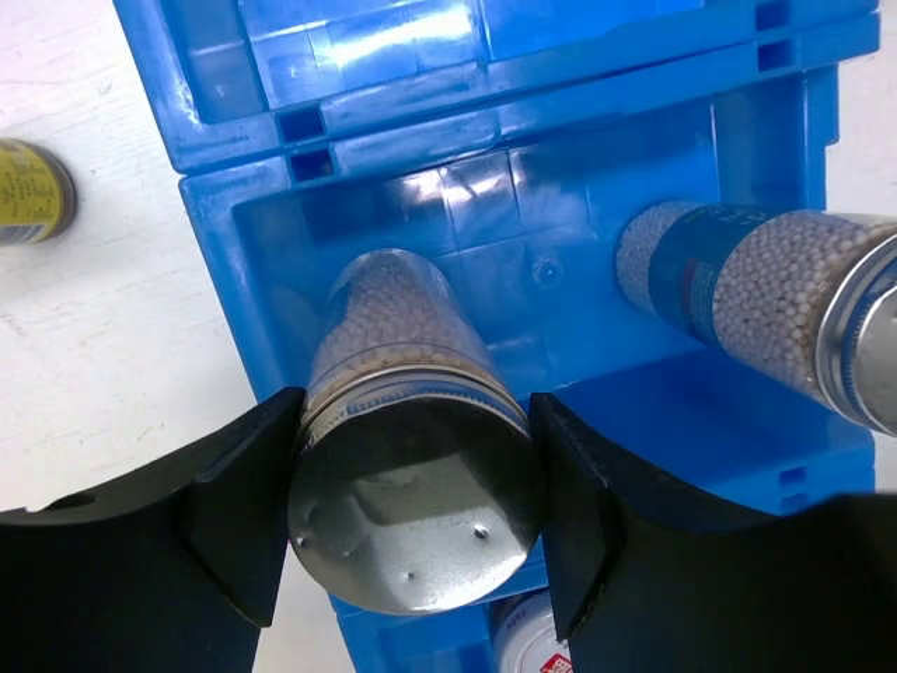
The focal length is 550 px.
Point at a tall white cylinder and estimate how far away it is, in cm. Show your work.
Location: (408, 533)
Edge pixels: (302, 417), (536, 454)
Apparent size = sqrt((536 - 302)^2 + (454 - 417)^2) = 237 px
Actual size ≈ 4.9 cm
Depth = focal length * actual size / apparent size = 550 * 4.9 / 237 = 11.4 cm
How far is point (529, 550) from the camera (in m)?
0.116
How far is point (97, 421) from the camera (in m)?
0.278
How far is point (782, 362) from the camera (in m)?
0.161
